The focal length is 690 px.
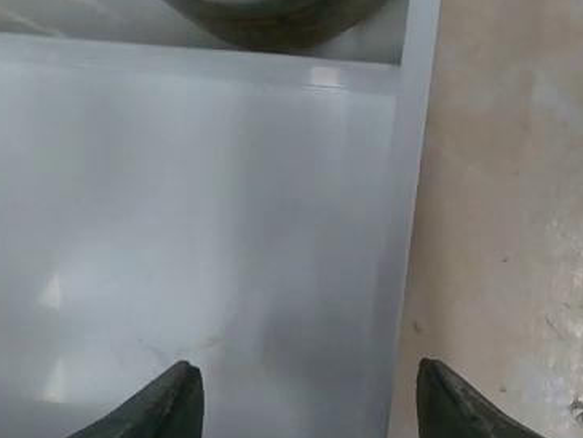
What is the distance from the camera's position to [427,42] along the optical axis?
14.9 centimetres

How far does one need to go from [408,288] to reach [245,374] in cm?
4.6

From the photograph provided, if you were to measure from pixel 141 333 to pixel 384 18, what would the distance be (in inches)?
3.81

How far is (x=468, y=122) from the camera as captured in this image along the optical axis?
0.533 feet

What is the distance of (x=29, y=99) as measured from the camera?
177 mm

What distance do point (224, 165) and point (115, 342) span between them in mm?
54

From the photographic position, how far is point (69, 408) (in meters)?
0.181

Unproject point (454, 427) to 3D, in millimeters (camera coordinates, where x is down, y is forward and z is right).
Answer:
(33, 105, 26)

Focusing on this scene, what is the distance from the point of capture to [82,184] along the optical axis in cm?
17.7

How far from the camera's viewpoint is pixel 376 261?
0.539ft

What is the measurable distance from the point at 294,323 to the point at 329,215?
0.028 meters

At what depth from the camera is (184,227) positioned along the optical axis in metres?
0.173

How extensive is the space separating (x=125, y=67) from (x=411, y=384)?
0.104 meters

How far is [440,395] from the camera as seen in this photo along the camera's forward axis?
0.119 m

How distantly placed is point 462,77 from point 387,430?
0.087m

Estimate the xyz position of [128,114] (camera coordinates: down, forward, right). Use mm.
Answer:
(-25, 173, -39)

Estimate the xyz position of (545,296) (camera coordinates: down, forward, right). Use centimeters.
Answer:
(1.9, 16.1, 6.1)

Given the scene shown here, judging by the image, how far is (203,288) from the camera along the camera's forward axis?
173mm
